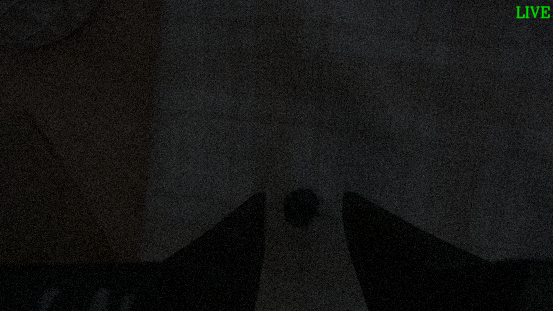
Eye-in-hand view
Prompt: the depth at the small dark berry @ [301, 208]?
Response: roughly 0.112 m

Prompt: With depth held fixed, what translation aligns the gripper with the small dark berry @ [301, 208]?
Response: 0.003 m left, 0.003 m down

